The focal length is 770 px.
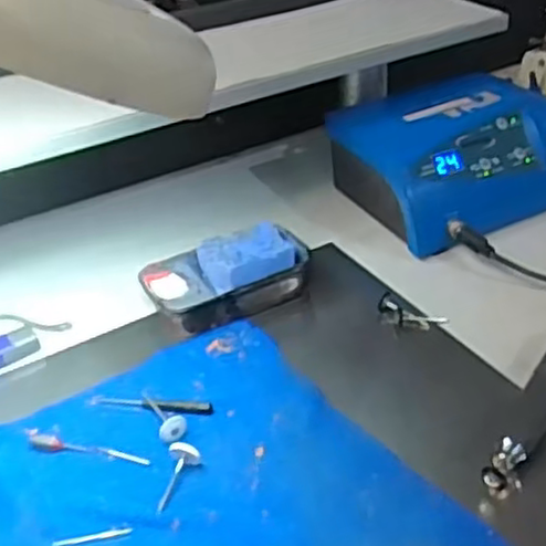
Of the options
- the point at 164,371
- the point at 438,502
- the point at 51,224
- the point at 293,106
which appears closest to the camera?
the point at 438,502

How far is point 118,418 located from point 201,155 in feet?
1.265

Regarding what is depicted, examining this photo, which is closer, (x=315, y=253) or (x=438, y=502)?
(x=438, y=502)

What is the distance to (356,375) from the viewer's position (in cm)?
55.0

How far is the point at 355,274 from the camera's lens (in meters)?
0.639

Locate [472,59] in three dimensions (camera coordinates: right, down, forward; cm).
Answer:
(28.3, -30.4, 107.0)

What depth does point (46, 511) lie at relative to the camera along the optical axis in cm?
45.0

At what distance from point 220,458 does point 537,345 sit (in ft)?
0.773

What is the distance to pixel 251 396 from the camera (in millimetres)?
520

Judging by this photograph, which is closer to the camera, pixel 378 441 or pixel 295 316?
pixel 378 441

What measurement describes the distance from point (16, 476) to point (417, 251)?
357mm

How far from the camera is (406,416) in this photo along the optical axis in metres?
0.511

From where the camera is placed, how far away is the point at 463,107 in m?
0.706

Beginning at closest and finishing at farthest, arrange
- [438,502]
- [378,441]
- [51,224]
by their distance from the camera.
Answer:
[438,502] < [378,441] < [51,224]

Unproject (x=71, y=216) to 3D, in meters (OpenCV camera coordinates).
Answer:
(-0.201, -0.057, 0.781)

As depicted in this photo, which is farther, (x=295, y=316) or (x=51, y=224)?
(x=51, y=224)

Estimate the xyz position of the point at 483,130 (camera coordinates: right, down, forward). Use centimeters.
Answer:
(18.9, -12.8, 67.8)

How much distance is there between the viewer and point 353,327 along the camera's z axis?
588mm

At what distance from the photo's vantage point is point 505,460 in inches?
17.45

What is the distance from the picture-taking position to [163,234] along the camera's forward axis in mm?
763

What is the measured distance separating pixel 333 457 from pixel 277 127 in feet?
1.555

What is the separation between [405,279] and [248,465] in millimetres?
231

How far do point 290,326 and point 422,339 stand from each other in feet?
0.336
